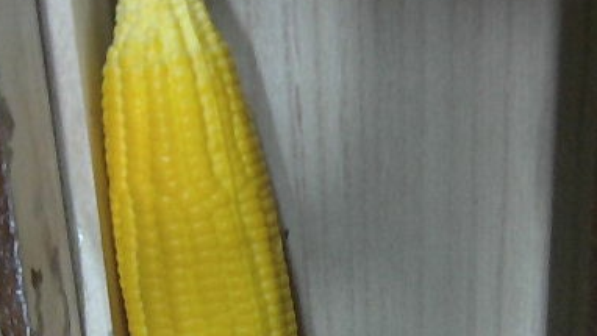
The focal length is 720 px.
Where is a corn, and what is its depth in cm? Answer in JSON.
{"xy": [203, 278], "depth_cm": 17.3}
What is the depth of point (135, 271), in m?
0.175
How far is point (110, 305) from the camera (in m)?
0.182
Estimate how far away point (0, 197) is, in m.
0.174
